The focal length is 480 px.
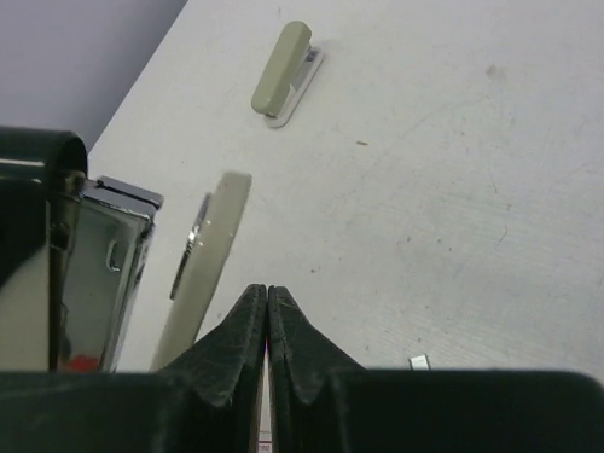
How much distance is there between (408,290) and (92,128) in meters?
0.55

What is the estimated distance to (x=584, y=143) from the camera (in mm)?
366

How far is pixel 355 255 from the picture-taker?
402 millimetres

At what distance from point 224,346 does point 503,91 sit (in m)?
0.40

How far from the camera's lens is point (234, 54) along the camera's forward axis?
0.60 metres

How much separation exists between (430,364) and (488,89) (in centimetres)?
24.1

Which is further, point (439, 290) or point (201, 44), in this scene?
point (201, 44)

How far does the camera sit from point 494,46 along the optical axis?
0.44m

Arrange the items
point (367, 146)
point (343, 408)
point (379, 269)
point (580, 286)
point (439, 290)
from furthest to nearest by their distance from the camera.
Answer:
point (367, 146) → point (379, 269) → point (439, 290) → point (580, 286) → point (343, 408)

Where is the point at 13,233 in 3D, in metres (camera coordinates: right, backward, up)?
(-0.066, -0.104, -0.002)

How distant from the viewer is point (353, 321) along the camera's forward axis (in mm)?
377

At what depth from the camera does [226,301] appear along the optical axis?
1.431ft

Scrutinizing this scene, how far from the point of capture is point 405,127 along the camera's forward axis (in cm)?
44.0

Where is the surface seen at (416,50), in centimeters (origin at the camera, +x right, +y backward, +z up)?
(11.2, -47.7, 17.4)

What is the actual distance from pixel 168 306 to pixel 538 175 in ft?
1.13

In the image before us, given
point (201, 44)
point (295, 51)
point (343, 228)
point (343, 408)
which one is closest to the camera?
point (343, 408)

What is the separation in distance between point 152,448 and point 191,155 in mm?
538

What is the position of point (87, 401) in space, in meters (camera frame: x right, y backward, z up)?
(-0.015, -0.032, -0.012)

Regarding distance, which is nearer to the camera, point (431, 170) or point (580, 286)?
point (580, 286)

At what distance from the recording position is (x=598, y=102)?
0.38m

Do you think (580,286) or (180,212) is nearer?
(580,286)

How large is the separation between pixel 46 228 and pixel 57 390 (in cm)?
8.3

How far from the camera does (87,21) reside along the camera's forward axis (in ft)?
2.16
